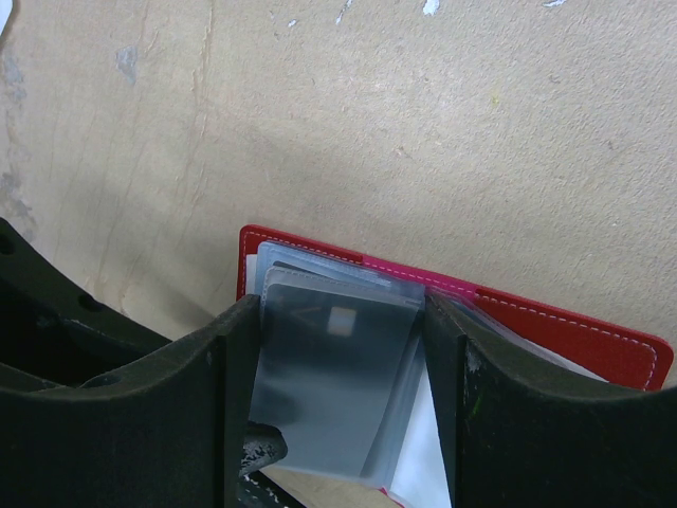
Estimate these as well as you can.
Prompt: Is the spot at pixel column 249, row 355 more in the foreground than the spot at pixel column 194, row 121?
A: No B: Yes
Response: B

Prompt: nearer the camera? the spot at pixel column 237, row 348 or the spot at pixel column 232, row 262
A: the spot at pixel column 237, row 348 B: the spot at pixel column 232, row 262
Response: A

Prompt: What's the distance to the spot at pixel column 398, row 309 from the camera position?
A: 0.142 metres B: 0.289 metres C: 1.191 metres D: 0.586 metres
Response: A

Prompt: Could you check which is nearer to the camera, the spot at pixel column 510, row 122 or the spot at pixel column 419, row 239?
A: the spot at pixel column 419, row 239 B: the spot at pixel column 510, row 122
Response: B

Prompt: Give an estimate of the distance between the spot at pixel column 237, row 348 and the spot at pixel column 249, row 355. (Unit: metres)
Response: 0.013 metres.

